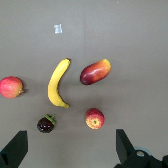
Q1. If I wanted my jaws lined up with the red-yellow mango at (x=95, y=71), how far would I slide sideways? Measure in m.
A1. 0.06 right

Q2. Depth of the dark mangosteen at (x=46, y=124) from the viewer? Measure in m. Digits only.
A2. 0.55

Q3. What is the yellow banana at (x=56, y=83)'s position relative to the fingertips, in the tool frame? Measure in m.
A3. 0.08 left, 0.00 up and 0.38 forward

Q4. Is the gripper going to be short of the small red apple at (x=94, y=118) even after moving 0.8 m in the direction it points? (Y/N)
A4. N

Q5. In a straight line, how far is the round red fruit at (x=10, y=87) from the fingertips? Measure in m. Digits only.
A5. 0.41

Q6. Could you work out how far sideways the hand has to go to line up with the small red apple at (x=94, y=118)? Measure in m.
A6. 0.06 right

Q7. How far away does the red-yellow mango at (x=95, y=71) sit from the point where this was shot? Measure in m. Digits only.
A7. 0.51

